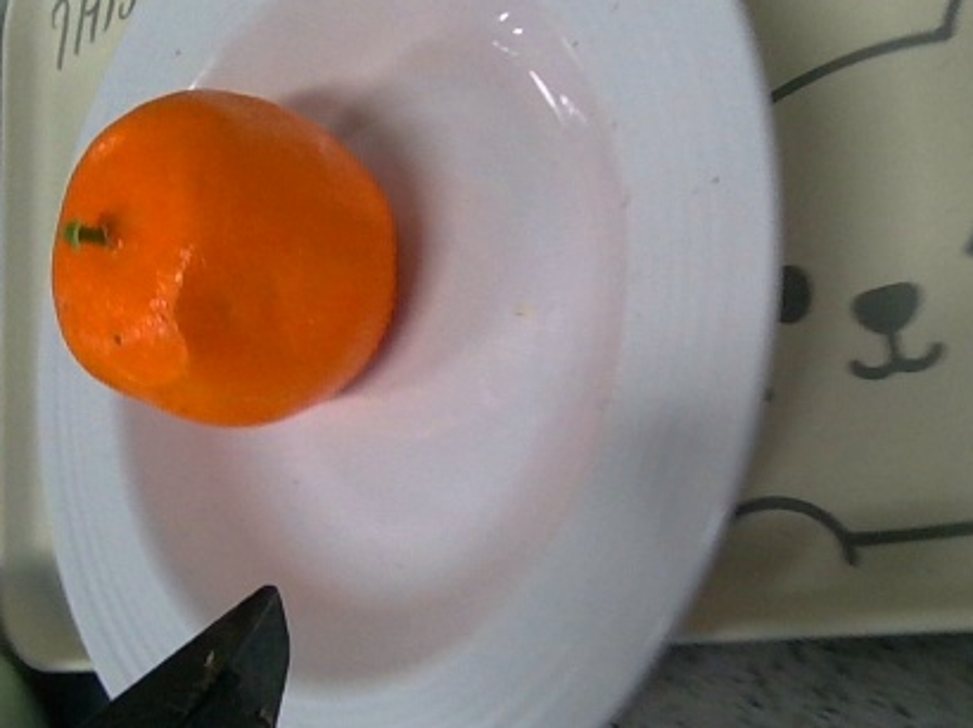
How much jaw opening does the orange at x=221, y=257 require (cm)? Probably around 6.6 cm.
